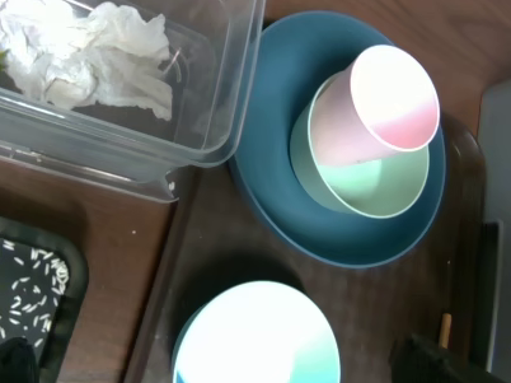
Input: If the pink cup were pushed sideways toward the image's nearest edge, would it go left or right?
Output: Right.
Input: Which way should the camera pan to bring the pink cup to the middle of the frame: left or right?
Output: Right.
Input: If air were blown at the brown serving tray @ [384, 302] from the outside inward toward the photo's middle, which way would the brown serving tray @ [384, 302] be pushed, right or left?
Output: Left.
